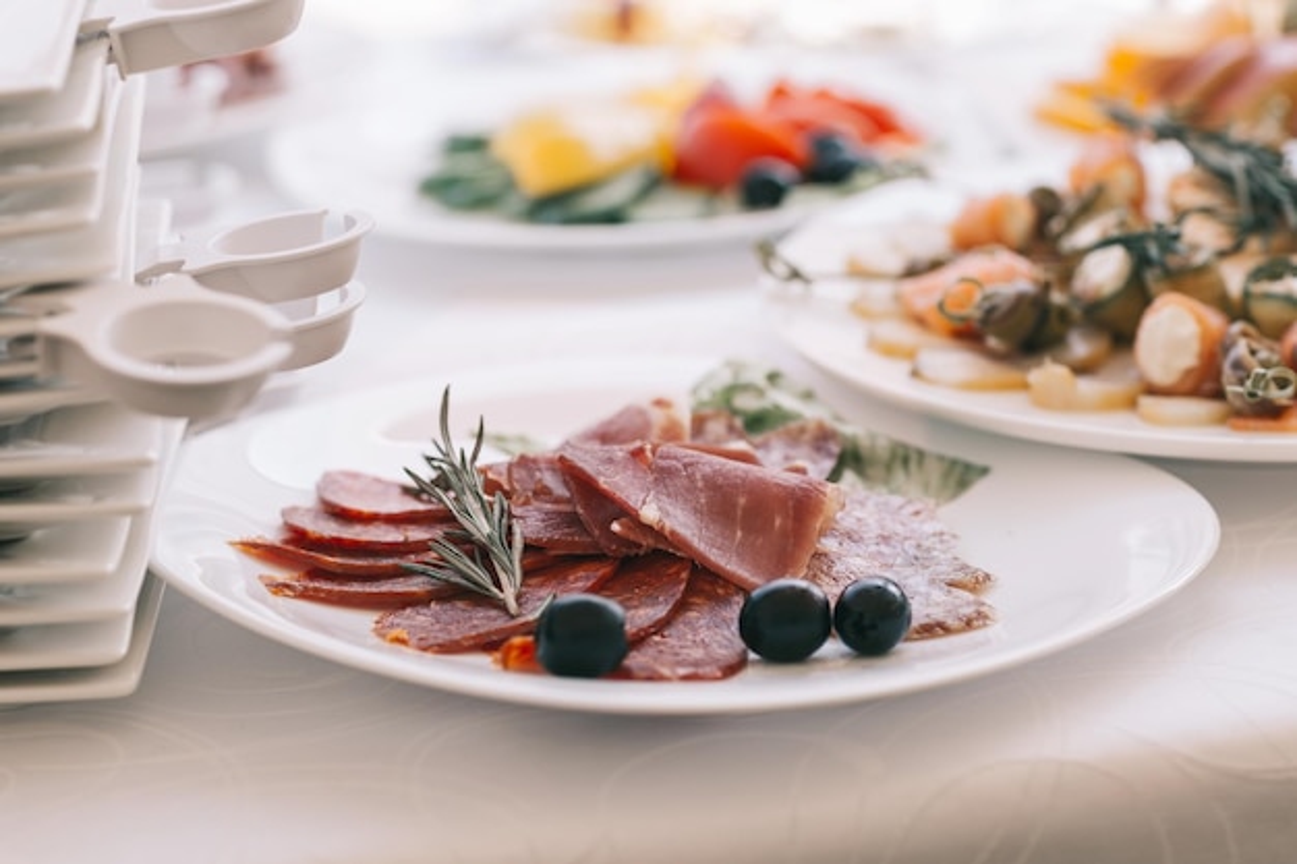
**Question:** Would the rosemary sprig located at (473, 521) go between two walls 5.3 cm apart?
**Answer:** yes

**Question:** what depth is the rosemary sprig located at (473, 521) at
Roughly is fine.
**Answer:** approx. 63 cm

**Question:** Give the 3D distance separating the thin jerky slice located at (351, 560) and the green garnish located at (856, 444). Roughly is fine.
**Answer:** approx. 17 cm

